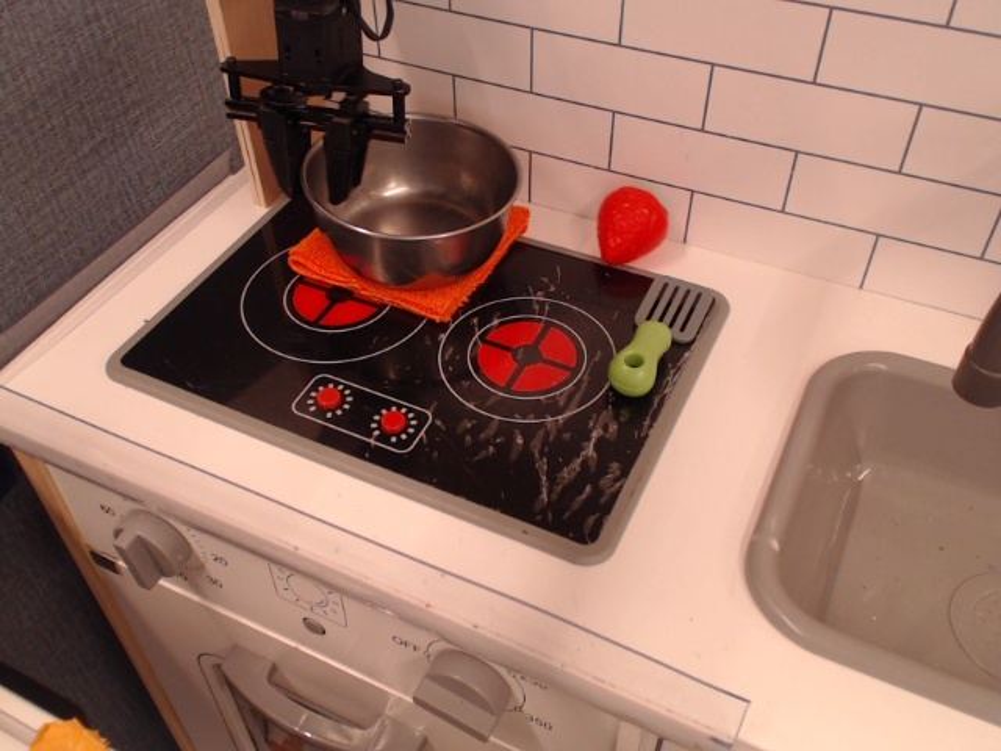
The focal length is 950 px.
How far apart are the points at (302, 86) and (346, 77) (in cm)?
2.5
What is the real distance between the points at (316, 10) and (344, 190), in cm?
9.3
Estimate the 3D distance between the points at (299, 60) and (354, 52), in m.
0.037
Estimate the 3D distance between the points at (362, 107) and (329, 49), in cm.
3.5
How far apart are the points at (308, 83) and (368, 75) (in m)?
0.032
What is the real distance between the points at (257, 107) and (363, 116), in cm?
5.9
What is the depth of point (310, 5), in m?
0.453
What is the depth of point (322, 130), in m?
0.505
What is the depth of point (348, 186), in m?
0.512
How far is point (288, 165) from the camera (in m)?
0.514
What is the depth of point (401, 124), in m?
0.494
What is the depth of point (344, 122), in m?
0.488
